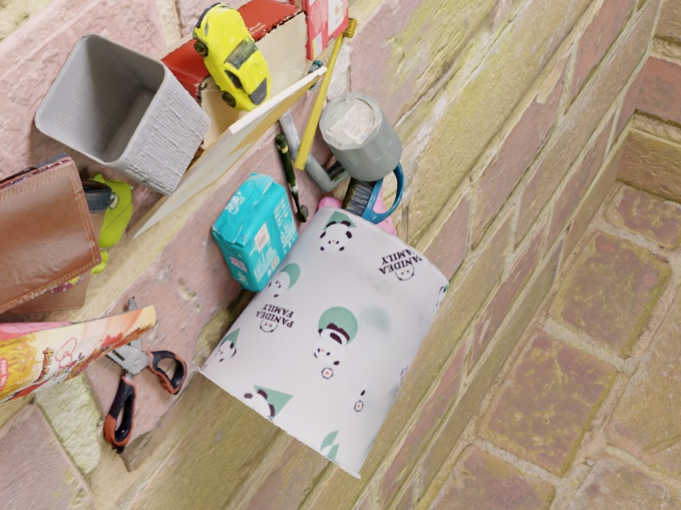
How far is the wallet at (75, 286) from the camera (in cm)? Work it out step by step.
Edges: (105, 184), (31, 315)
Actual size ~ 12.3 cm
Size in the image = sqrt((105 - 31)**2 + (315 - 184)**2) = 150 px
Focal length ~ 920 px
Depth = focal length * actual size / size in the image = 920 * 12.3 / 150 = 75.4 cm
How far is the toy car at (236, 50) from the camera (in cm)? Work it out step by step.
Edges: (206, 9), (258, 106)
Actual size ~ 9.3 cm
Size in the image = sqrt((258 - 206)**2 + (106 - 9)**2) = 110 px
Depth = focal length * actual size / size in the image = 920 * 9.3 / 110 = 77.8 cm
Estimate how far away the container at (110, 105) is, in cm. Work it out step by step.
Edges: (58, 74), (197, 150)
Actual size ~ 12.9 cm
Size in the image = sqrt((197 - 58)**2 + (150 - 74)**2) = 158 px
Depth = focal length * actual size / size in the image = 920 * 12.9 / 158 = 75.1 cm
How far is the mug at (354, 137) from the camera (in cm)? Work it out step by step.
Edges: (334, 97), (385, 177)
Actual size ~ 11.9 cm
Size in the image = sqrt((385 - 334)**2 + (177 - 97)**2) = 95 px
Depth = focal length * actual size / size in the image = 920 * 11.9 / 95 = 115.2 cm
